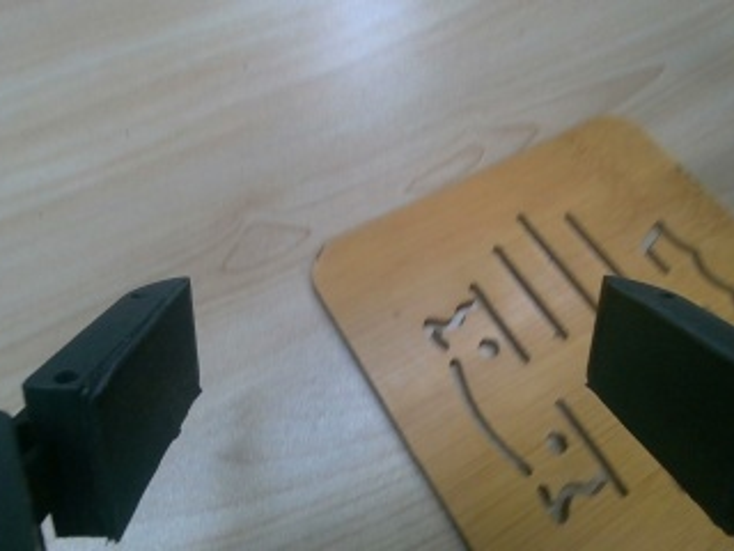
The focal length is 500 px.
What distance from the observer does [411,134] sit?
7.42 inches

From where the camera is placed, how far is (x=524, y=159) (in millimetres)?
185

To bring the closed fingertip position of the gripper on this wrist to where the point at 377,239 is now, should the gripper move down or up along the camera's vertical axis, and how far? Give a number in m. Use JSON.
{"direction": "up", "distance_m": 0.019}

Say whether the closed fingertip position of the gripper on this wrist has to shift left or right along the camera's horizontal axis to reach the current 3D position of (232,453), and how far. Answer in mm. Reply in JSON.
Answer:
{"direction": "left", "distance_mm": 40}

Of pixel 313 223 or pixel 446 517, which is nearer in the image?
pixel 446 517

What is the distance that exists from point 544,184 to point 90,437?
16.3cm

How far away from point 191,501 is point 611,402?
10.3cm

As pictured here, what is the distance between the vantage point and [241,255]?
0.160 m

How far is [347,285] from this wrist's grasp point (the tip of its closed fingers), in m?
0.044

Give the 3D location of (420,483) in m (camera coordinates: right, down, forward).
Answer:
(0.014, 0.056, 0.134)

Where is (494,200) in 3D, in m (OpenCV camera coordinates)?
(0.044, -0.026, 0.176)

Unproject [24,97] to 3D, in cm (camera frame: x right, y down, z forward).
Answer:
(-13.1, -6.8, 18.2)

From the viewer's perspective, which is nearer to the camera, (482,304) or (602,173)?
(482,304)

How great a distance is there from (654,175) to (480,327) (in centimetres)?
9.3

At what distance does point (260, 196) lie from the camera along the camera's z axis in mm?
171

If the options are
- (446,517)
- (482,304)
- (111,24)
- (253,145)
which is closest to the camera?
(446,517)

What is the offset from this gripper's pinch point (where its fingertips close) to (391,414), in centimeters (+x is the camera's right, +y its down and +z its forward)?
(0.3, 3.2, 2.7)

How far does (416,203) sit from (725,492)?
12.5cm

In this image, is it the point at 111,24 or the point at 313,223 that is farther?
the point at 111,24

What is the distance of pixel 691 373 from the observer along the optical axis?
6.7cm

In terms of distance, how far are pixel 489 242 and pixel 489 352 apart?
38 mm

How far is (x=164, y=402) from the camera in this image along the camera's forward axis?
0.250ft

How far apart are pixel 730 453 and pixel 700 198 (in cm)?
15.0

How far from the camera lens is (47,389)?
0.192 ft

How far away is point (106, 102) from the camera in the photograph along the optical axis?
184 millimetres

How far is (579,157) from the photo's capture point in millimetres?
187

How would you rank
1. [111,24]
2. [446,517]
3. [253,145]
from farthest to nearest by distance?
1. [111,24]
2. [253,145]
3. [446,517]
